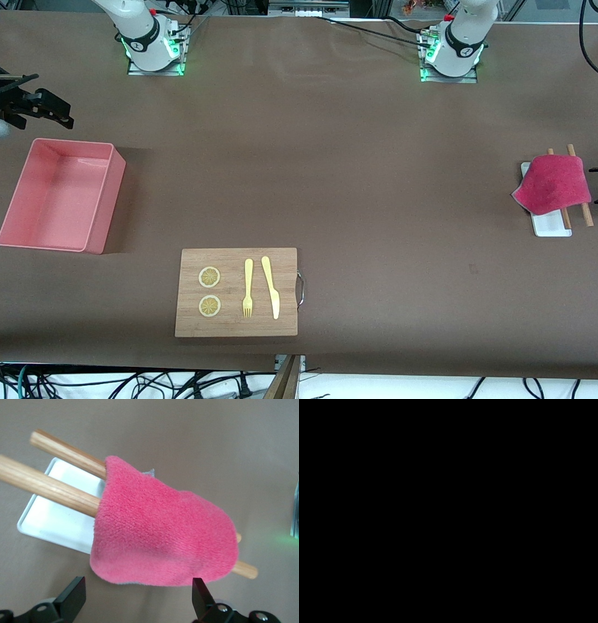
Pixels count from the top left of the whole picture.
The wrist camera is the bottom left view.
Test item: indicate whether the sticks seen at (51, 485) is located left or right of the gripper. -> left
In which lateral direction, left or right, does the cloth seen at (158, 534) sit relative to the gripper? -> right
